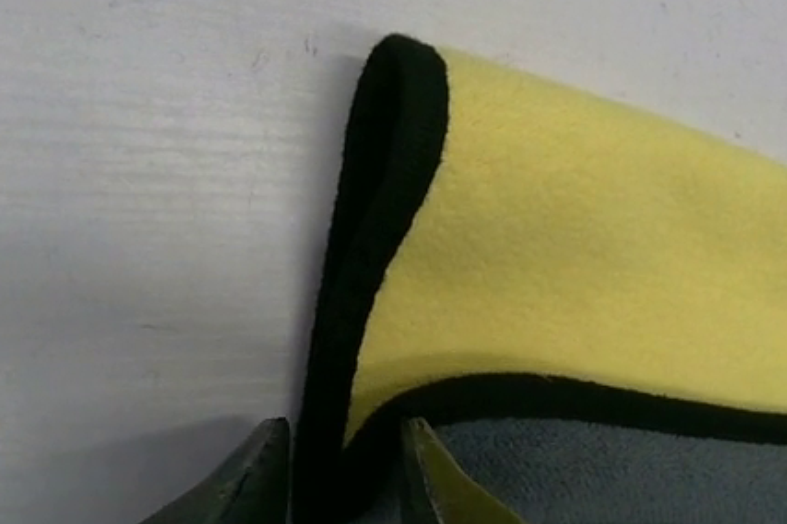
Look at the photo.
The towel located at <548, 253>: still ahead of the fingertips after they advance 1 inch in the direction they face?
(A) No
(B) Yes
(B) Yes

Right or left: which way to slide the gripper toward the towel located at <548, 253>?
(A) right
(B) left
(A) right

